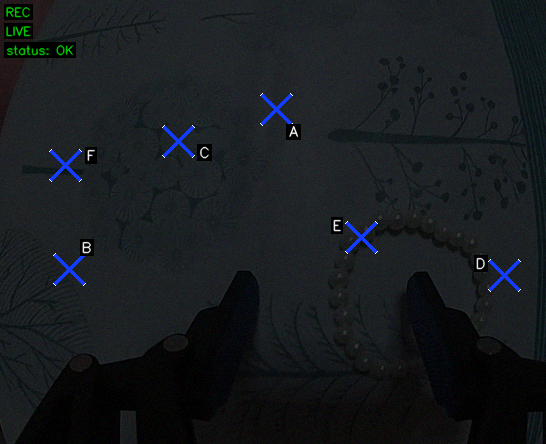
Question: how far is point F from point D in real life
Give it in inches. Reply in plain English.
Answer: ~8 in

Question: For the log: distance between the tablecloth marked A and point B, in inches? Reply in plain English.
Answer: 5 in or so.

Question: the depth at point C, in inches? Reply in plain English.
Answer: Around 6 in.

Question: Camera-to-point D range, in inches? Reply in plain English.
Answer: That's 5 in.

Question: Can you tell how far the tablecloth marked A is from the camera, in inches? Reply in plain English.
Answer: Approximately 6 in.

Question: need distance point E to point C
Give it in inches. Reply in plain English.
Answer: ~3 in

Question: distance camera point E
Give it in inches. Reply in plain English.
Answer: It's roughly 5 in from the lens.

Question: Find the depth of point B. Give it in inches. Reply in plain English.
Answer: 5 in.

